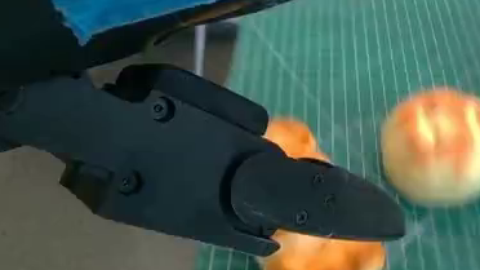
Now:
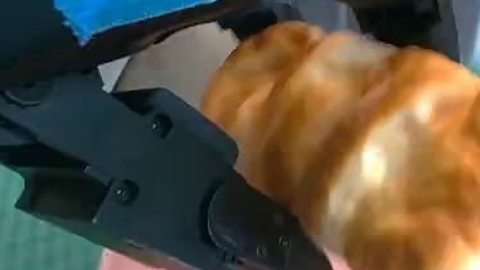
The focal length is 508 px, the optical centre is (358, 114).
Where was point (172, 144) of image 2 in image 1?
on the gripper
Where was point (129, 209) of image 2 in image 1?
on the gripper
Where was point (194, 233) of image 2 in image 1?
on the gripper
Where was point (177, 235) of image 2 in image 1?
on the gripper
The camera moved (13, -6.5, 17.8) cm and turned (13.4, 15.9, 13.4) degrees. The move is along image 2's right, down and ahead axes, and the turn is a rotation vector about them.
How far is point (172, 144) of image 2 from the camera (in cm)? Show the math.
Match in image 1: it moves with the camera, so can't triangulate
Depth by eye ≈ 8.2 cm
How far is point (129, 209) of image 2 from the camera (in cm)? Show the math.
Match in image 1: it moves with the camera, so can't triangulate
Depth by eye ≈ 7.6 cm
